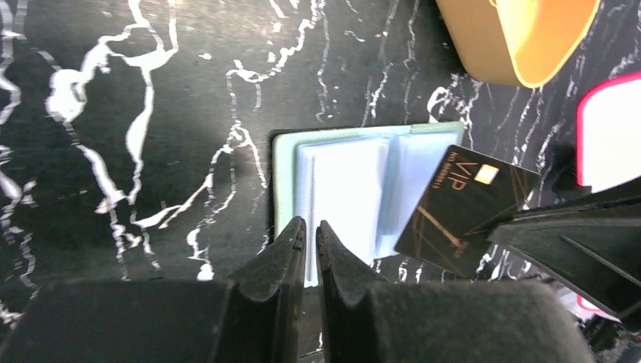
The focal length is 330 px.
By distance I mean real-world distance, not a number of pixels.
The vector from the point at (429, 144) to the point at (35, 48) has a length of 22.0cm.
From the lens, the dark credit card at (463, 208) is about 19.7cm away.
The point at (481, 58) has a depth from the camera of 20.8cm.
